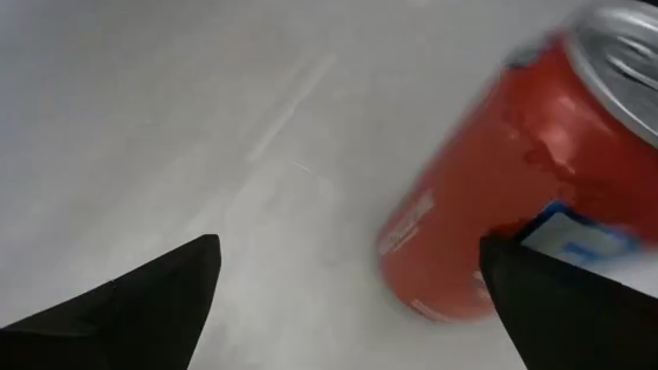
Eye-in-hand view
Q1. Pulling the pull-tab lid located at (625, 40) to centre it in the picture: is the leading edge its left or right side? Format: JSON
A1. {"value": "left"}

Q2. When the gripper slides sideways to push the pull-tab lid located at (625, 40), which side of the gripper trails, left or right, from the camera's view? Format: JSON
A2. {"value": "left"}

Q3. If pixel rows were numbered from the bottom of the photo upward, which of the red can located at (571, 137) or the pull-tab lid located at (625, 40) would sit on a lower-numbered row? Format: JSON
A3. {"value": "the red can"}

